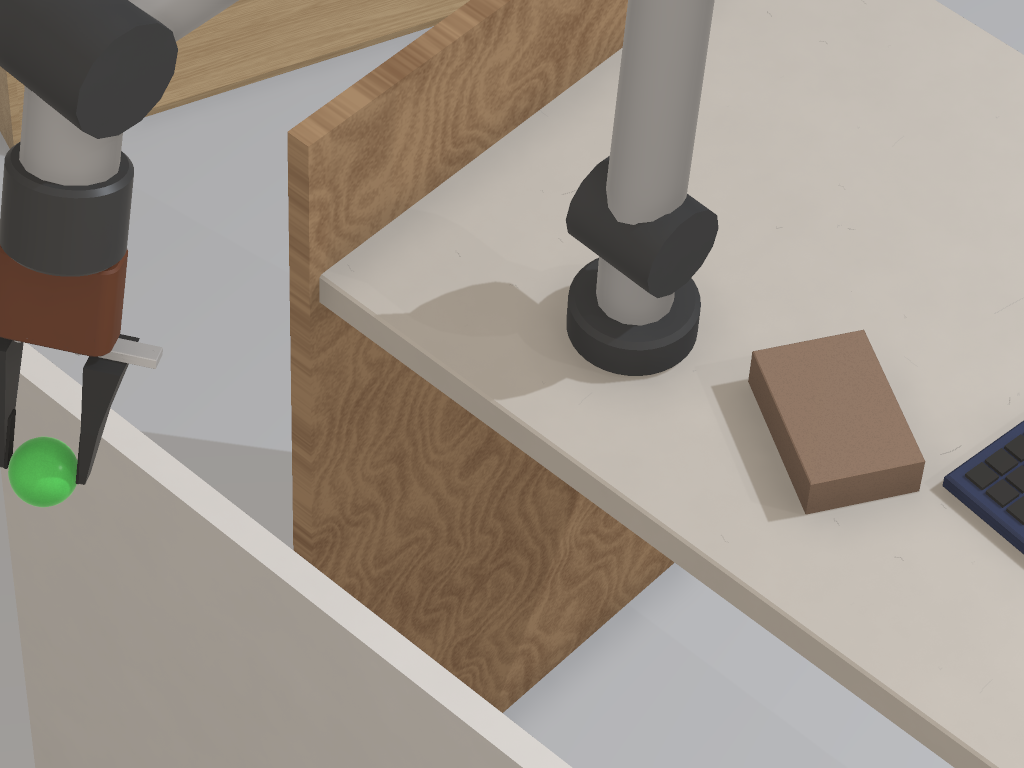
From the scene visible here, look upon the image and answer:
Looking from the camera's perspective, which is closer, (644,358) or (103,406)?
(103,406)

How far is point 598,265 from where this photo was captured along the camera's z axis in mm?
2369

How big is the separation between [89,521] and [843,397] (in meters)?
0.512

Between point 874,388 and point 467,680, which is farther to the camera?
point 467,680

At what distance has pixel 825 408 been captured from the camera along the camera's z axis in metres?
2.334

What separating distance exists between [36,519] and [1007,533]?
64.3 cm

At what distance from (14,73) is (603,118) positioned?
80.6 centimetres

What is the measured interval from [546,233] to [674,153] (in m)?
0.238

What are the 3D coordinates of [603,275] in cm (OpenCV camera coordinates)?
(6.2, -7.4, 235.7)

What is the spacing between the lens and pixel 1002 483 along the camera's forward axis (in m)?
2.319

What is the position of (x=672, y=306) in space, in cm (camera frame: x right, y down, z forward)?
(11.0, -5.3, 238.6)

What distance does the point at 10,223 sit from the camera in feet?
6.065

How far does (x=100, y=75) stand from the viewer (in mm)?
1779

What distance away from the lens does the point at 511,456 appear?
2.851 metres

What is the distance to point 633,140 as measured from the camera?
224.7 cm

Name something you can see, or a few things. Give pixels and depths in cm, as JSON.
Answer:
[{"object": "box", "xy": [835, 422], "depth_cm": 232.6}]

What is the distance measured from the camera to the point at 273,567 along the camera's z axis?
2098mm

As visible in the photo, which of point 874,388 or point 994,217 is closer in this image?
point 874,388
